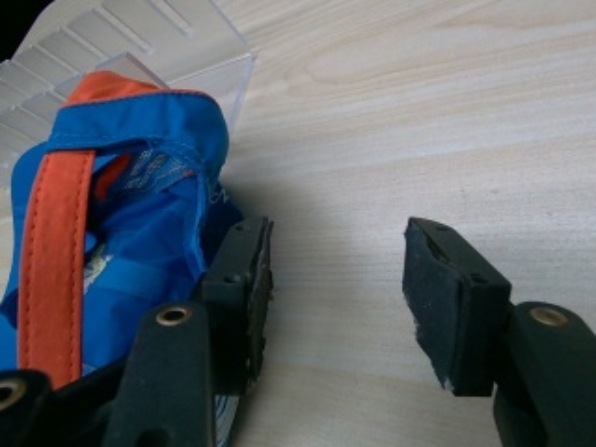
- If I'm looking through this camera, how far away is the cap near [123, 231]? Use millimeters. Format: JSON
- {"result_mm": 132}
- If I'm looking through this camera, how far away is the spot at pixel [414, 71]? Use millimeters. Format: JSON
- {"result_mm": 172}
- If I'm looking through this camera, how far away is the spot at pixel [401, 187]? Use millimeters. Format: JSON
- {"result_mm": 151}
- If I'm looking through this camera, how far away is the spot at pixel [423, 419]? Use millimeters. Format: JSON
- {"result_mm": 114}
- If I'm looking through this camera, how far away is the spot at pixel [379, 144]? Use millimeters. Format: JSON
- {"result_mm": 166}
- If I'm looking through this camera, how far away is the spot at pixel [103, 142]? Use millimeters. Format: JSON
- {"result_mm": 116}
